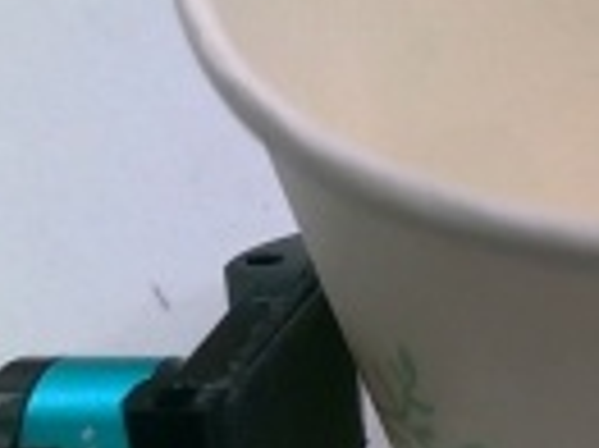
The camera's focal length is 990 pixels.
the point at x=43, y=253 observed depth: 17.3 cm
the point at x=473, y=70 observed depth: 8.9 cm
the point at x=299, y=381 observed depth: 8.5 cm
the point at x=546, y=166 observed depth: 9.4 cm
